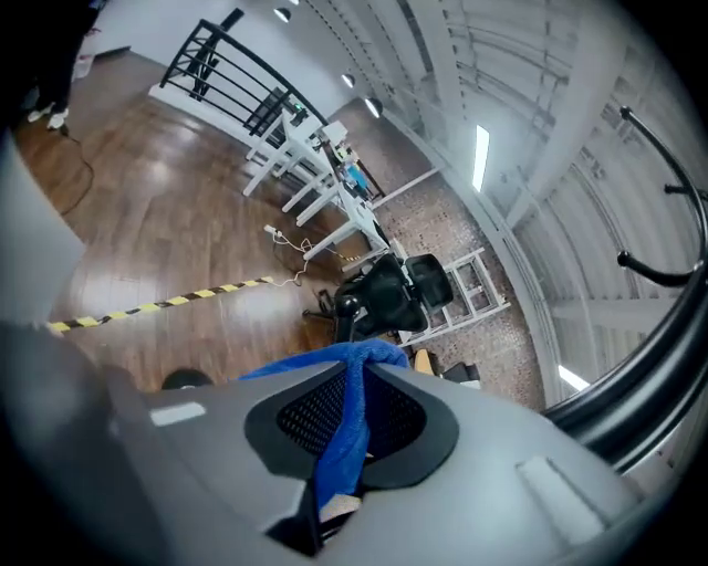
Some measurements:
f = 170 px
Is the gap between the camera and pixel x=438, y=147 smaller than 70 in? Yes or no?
No
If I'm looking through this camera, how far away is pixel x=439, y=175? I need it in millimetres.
Looks like 3322 mm.
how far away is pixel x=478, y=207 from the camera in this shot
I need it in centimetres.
About 285.3 cm.
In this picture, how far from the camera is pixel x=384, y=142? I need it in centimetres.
It's about 406.7 cm away.
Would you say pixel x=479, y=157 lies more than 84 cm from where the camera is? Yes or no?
Yes
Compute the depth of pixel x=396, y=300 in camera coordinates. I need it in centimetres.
Maybe 99.5 cm.
